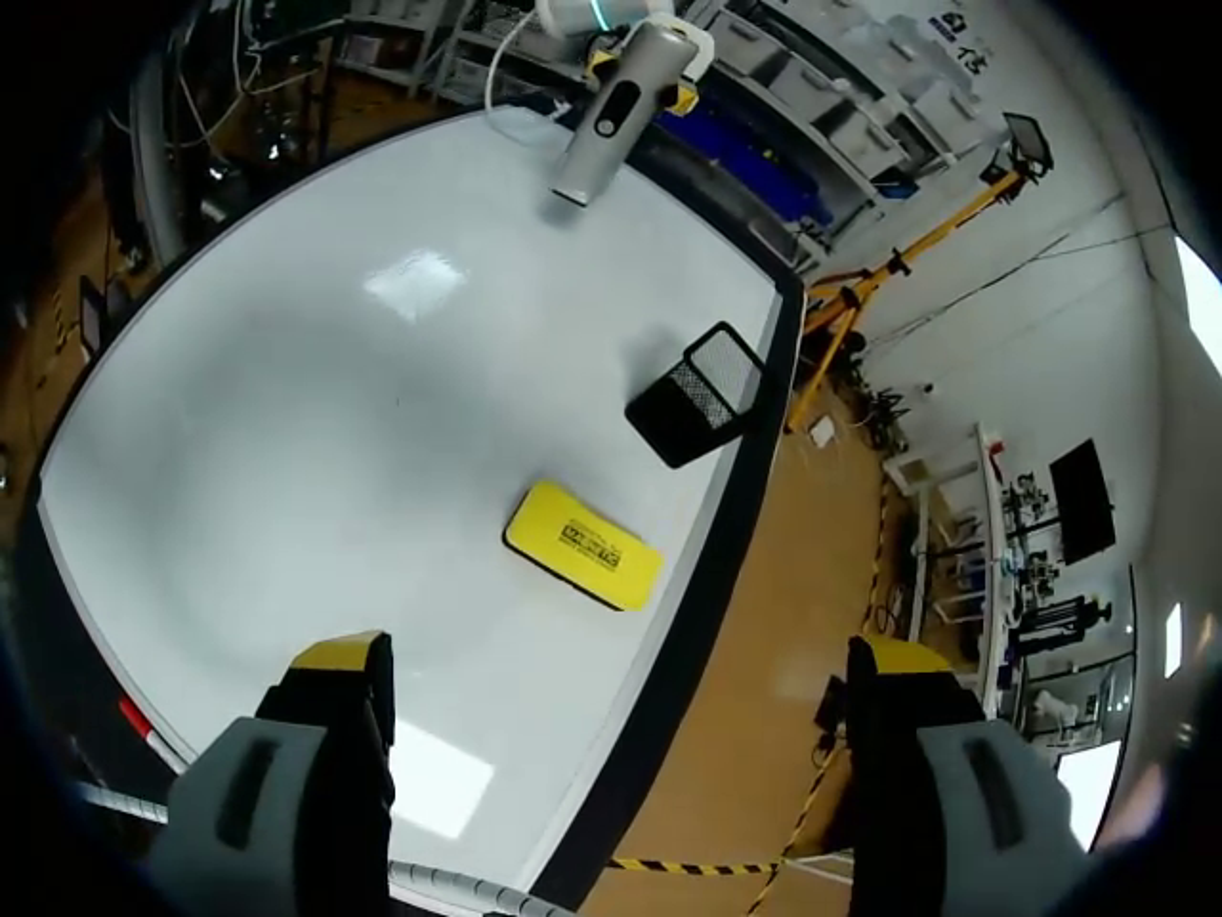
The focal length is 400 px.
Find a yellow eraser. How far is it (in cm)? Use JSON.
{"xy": [558, 533], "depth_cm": 26.6}
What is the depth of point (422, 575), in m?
0.24
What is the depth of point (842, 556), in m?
1.69
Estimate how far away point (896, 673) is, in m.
0.06
